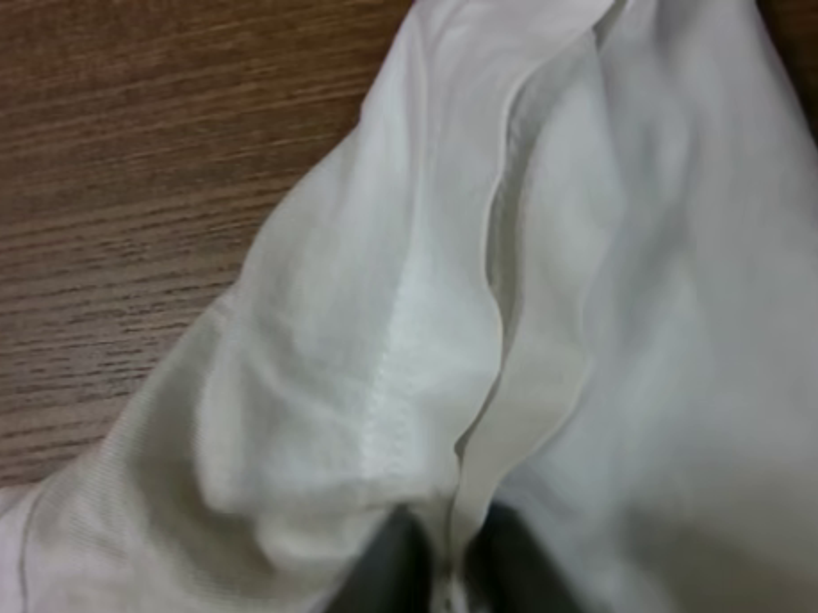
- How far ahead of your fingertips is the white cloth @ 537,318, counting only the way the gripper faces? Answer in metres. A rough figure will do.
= 0.02
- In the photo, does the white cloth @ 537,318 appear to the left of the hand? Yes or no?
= no
